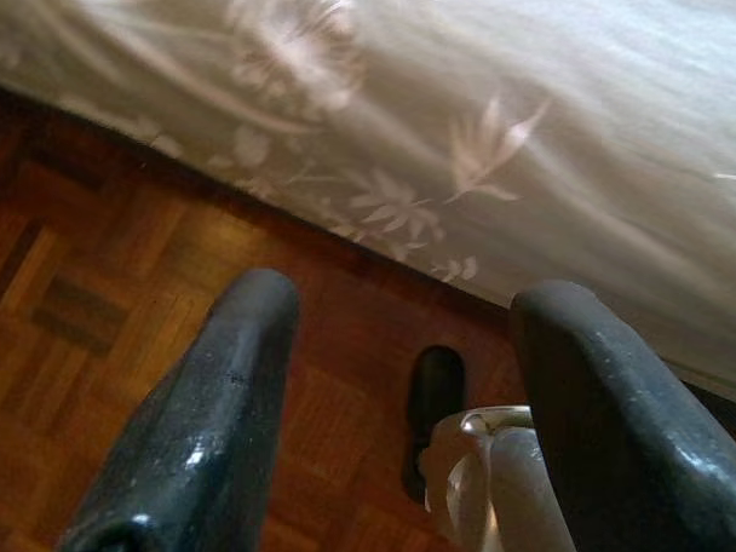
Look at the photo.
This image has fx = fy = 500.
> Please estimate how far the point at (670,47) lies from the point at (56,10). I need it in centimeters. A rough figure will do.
36
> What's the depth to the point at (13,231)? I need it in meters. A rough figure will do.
0.72
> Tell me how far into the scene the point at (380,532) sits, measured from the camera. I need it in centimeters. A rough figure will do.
65
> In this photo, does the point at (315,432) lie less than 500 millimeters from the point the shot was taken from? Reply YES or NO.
NO.
